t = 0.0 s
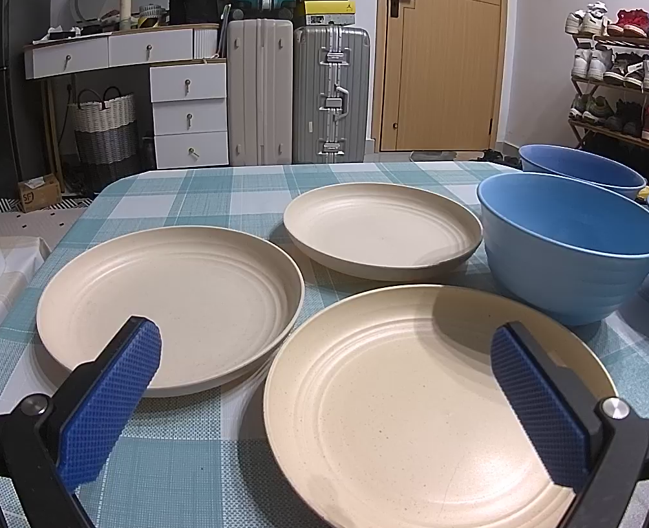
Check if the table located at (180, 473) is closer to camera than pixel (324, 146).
Yes.
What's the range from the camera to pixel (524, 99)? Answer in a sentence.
From the look of it, pixel (524, 99) is 2.62m from the camera.
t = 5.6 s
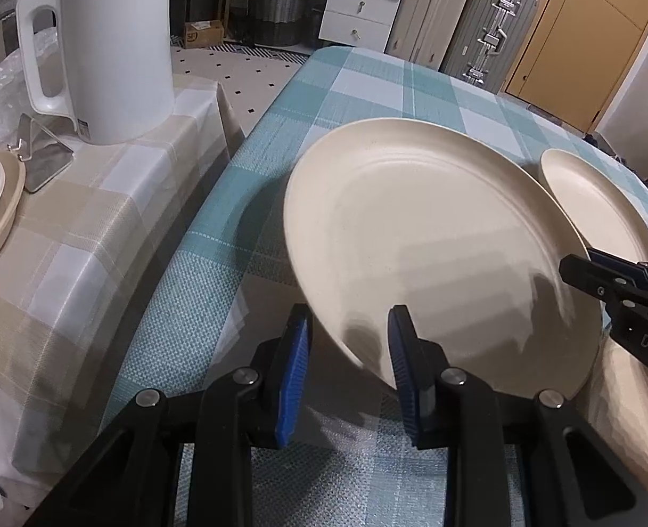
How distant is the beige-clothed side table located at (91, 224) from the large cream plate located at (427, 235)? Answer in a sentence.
As the crow flies, the large cream plate located at (427, 235) to the beige-clothed side table located at (91, 224) is 0.32m.
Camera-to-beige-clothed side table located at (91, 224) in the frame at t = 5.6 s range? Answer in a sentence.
From where the picture was taken, the beige-clothed side table located at (91, 224) in the frame at t = 5.6 s is about 0.28m away.
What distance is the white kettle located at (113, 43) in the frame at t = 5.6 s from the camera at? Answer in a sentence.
The distance between the camera and the white kettle located at (113, 43) in the frame at t = 5.6 s comes out to 0.26m.
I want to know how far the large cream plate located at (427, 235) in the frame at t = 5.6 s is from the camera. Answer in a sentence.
The scene depth at the large cream plate located at (427, 235) in the frame at t = 5.6 s is 0.18m.
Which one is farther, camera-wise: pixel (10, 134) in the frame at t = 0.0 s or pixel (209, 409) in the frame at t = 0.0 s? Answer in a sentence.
Of pixel (10, 134) in the frame at t = 0.0 s and pixel (209, 409) in the frame at t = 0.0 s, the camera is farther from pixel (10, 134) in the frame at t = 0.0 s.
